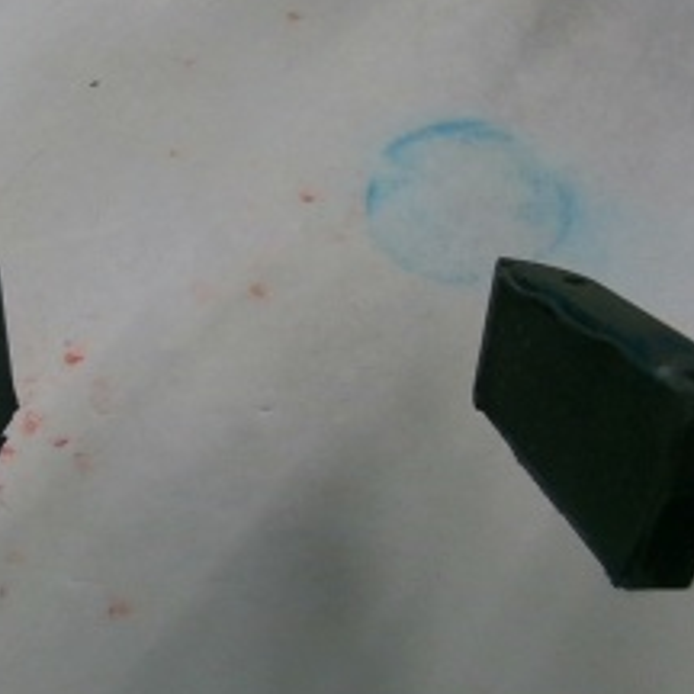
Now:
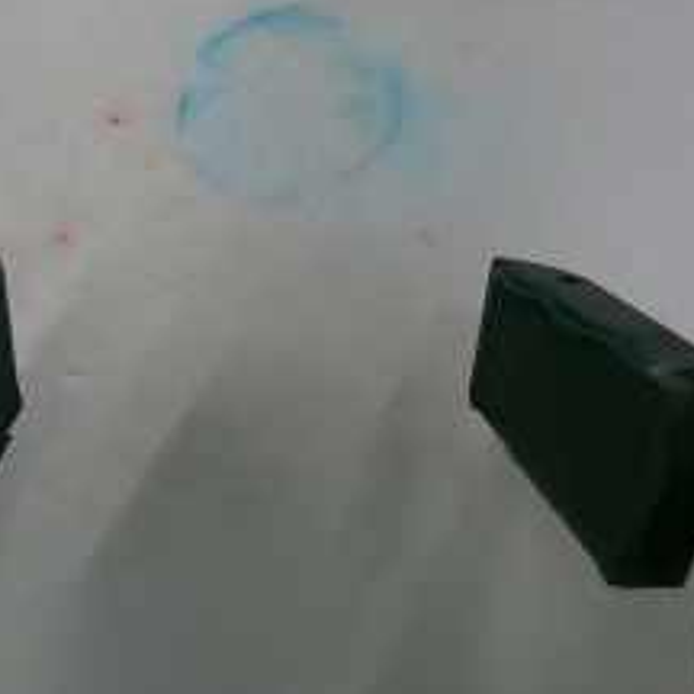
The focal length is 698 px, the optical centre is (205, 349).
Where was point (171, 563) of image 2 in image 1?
[355, 586]
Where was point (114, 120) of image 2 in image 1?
[306, 198]
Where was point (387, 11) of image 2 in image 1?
[557, 133]
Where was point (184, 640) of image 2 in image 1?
[367, 657]
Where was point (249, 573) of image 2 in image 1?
[430, 602]
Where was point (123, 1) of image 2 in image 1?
[316, 102]
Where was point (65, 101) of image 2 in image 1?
[262, 178]
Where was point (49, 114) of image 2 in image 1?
[247, 187]
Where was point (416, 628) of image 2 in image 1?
[592, 670]
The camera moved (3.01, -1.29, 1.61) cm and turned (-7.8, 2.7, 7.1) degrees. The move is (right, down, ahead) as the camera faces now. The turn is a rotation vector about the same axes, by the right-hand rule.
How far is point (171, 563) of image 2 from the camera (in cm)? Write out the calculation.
In image 1: (355, 586)
Lens distortion: small
With the camera's turn undone = (355, 586) rotated by (7.8, -2.7, -7.1) degrees = (338, 465)
Disparity in x = 338 - 171 = 167 px
Pixels from centre = 338 - 205 = 133 px
Depth = (focal length * move right - pixels from centre * move ahead) / disparity = (698 * 3.01 - 133 * 1.61) / 167 = (2100.98 - 214.13) / 167 = 1886.85 / 167 = 11.3 cm
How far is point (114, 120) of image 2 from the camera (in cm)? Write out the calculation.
In image 1: (306, 198)
Lens distortion: small
With the camera's turn undone = (306, 198) rotated by (7.8, -2.7, -7.1) degrees = (250, 86)
Disparity in x = 250 - 114 = 136 px
Pixels from centre = 250 - 205 = 45 px
Depth = (focal length * move right - pixels from centre * move ahead) / disparity = (698 * 3.01 - 45 * 1.61) / 136 = (2100.98 - 72.45) / 136 = 2028.53 / 136 = 14.9 cm
